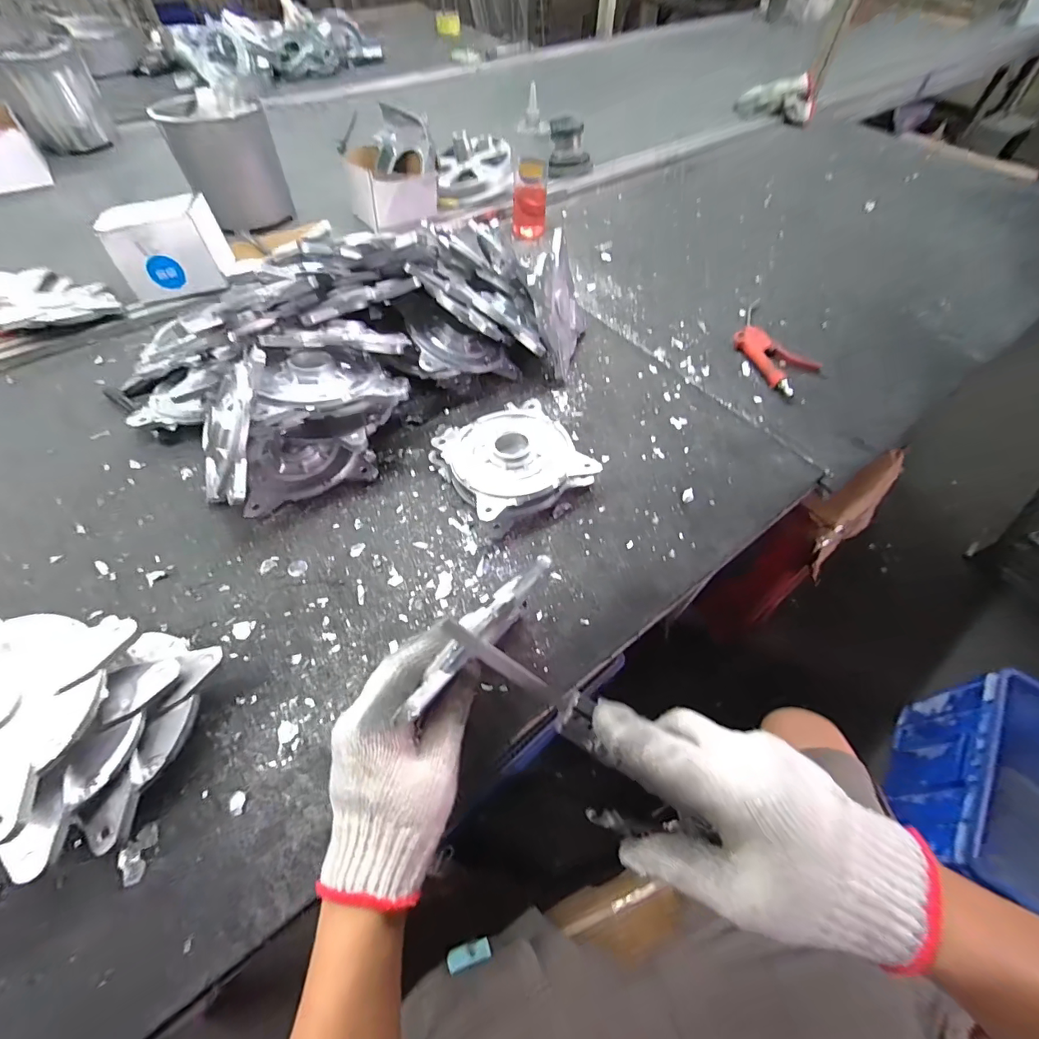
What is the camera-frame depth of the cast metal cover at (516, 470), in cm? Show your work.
Opposite edges: (457, 493), (566, 430)
Real size across the view ≈ 15.1 cm
Size in pixels = √((566 - 457)² + (493 - 430)²) = 126 px
Focal length ≈ 460 px
Distance = focal length · real size / size in pixels = 460 · 15.1 / 126 = 55.1 cm
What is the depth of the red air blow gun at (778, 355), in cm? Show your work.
Opposite edges: (750, 305), (817, 374)
Real size across the view ≈ 14.4 cm
Size in pixels = √((817 - 750)² + (374 - 305)²) = 96 px
Distance = focal length · real size / size in pixels = 460 · 14.4 / 96 = 69.0 cm
